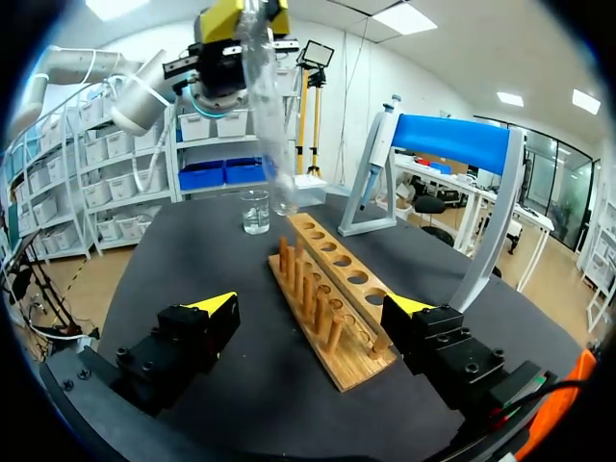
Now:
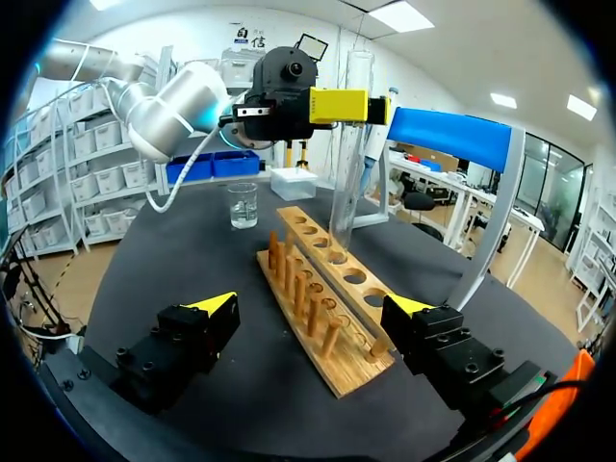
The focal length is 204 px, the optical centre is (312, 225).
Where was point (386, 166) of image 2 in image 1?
[393, 172]
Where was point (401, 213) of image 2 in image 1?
[412, 216]
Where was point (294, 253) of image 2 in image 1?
[303, 257]
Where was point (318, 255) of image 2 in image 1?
[324, 258]
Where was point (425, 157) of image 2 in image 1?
[435, 160]
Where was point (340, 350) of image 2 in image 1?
[344, 346]
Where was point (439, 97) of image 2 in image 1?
[446, 98]
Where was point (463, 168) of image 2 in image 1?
[473, 170]
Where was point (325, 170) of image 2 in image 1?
[336, 176]
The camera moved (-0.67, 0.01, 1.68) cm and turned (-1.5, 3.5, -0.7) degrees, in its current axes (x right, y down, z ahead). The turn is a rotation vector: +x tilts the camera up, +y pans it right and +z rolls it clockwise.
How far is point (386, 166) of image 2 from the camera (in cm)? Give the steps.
In image 1: (393, 172)
Lens distortion: too large to triangulate
Estimated depth ≈ 41.8 cm
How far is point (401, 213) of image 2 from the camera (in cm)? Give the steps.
In image 1: (412, 216)
Lens distortion: too large to triangulate
Estimated depth ≈ 261.9 cm
